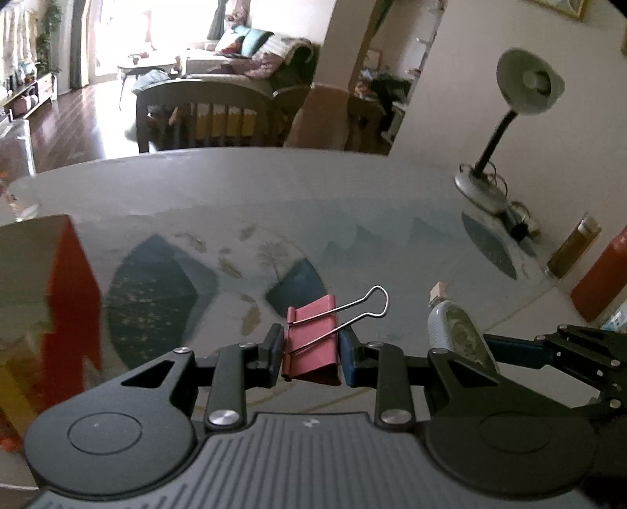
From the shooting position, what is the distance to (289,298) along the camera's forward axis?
320 mm

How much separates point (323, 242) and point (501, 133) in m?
0.595

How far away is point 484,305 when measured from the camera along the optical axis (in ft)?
1.283

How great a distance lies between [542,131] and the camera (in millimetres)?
627

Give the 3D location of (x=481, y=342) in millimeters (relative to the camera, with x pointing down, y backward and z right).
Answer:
(53, -164, 111)

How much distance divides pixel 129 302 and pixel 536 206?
1032 millimetres

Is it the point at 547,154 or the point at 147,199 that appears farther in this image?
the point at 547,154

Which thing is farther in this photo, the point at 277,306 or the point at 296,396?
the point at 277,306

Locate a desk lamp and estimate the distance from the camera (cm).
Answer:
(528, 83), 38.6 cm

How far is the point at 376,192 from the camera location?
53.2 cm

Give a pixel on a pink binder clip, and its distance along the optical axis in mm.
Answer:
(312, 345), 144 mm

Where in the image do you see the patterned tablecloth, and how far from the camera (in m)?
(353,219), 0.452 m

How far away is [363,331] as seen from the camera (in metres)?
0.314

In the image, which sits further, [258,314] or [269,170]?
[269,170]

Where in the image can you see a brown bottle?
[572,247]

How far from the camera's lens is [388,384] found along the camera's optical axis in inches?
3.03

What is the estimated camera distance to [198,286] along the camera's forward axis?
0.988 ft

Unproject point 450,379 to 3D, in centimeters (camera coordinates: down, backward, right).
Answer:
(3.5, -7.5, 4.1)

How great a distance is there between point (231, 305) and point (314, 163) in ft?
1.174

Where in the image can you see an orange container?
(604,274)

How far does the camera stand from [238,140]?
1.561 meters

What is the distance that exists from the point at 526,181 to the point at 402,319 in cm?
77.6
